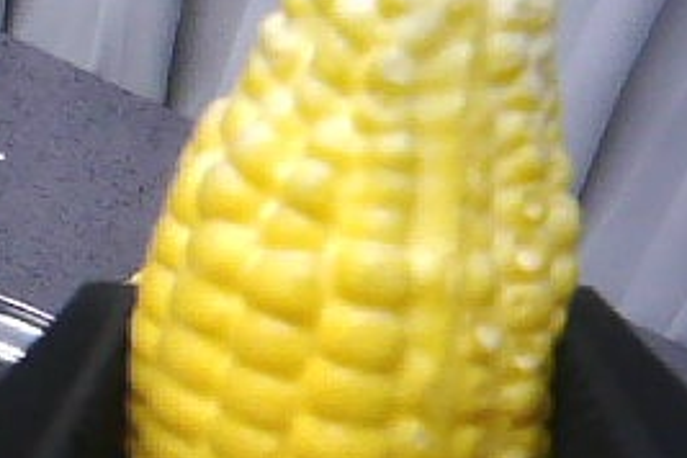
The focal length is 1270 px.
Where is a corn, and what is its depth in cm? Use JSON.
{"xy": [356, 281], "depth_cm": 9.2}
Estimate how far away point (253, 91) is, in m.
0.101
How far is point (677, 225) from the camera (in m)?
0.733
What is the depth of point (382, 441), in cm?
9.4
